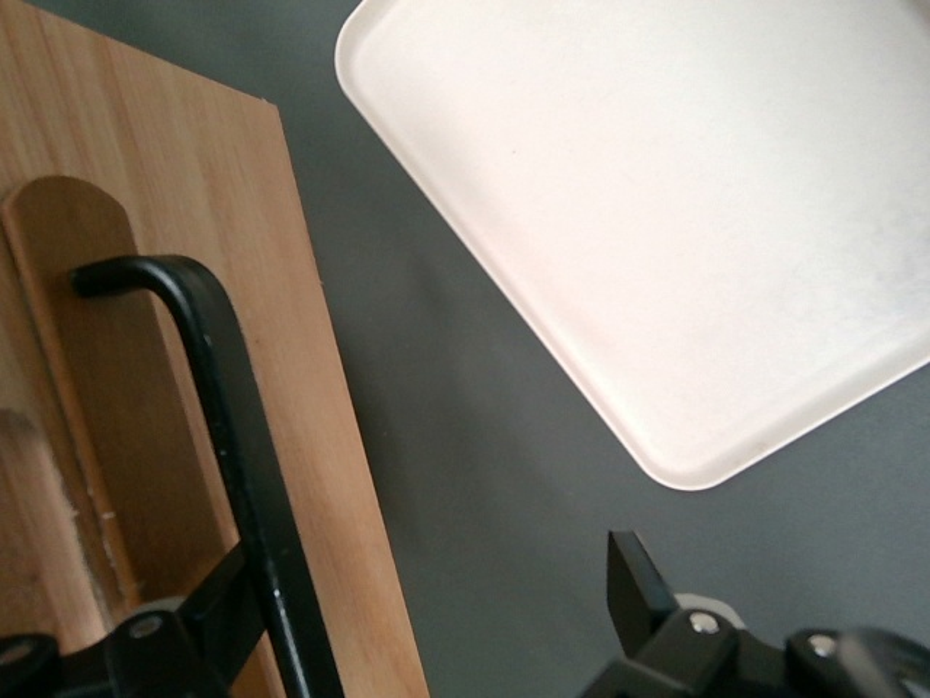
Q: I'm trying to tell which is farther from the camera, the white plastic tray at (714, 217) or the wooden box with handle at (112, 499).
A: white plastic tray
